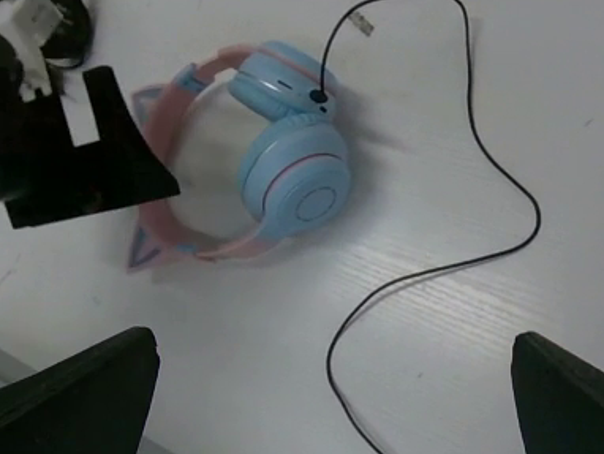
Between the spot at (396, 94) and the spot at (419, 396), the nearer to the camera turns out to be the spot at (419, 396).
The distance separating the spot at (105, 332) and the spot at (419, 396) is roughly 29.5 centimetres.
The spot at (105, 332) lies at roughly 56.5 centimetres from the camera.
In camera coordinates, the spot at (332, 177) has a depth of 44.1 centimetres.
